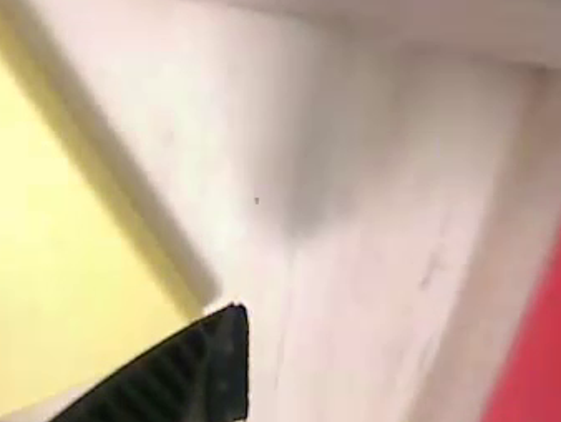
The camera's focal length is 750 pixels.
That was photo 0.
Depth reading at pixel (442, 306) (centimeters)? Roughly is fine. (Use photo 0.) It's about 14 cm away.
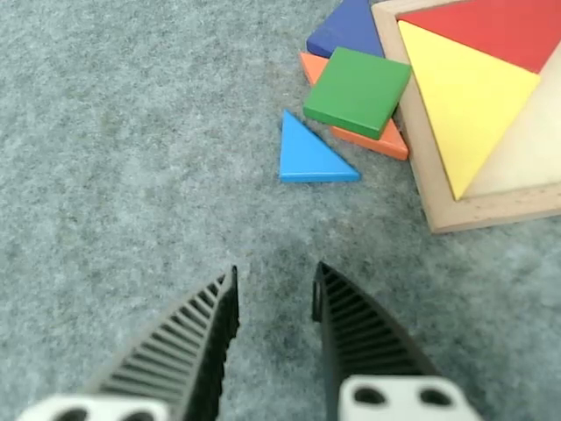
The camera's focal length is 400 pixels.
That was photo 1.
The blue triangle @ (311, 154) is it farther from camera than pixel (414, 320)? yes
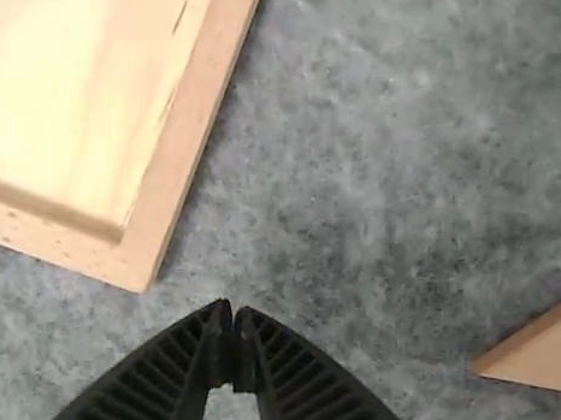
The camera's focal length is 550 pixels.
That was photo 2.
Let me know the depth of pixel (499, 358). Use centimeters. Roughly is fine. Somewhere near 14 cm.
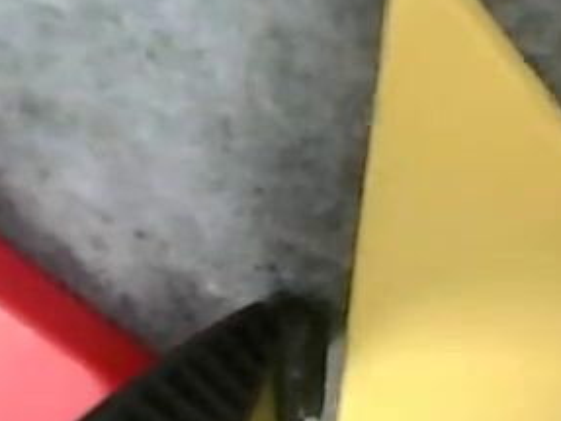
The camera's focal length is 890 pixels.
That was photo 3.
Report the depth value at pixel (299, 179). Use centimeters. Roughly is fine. Its depth is about 10 cm.
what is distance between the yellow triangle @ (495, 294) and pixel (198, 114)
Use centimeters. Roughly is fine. Approximately 4 cm.
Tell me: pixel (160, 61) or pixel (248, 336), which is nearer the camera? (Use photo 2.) pixel (248, 336)
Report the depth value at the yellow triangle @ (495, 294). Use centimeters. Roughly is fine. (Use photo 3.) I'd estimate 10 cm.
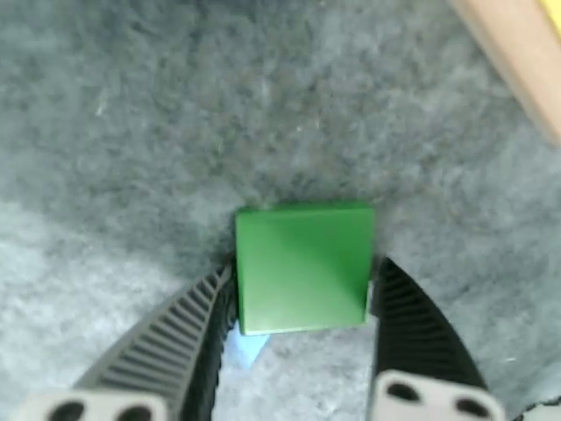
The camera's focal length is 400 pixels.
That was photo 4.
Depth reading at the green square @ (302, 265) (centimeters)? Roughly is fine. Estimated at 11 cm.
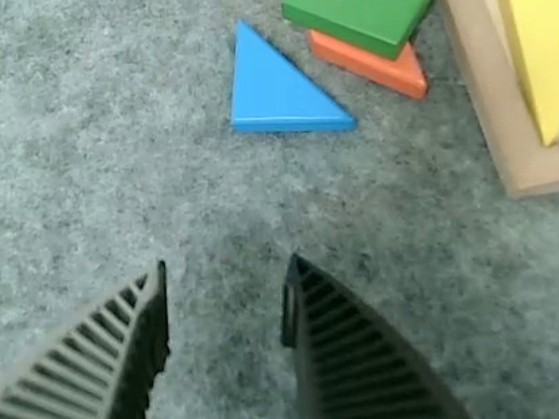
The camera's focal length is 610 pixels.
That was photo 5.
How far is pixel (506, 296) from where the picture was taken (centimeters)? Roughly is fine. It's about 15 cm away.
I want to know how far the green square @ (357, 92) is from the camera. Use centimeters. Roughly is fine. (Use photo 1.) I'd say 16 cm.
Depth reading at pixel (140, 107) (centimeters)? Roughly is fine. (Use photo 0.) 13 cm, roughly.
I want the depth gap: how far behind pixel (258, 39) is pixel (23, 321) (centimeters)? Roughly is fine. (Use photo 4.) Pixel (23, 321) is farther by 4 cm.
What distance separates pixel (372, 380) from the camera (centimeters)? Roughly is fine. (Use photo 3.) It's roughly 11 cm from the lens.
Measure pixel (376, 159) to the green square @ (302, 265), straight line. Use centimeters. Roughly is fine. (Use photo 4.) Estimated: 4 cm.
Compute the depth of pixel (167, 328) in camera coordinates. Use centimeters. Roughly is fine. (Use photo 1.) I'd estimate 9 cm.
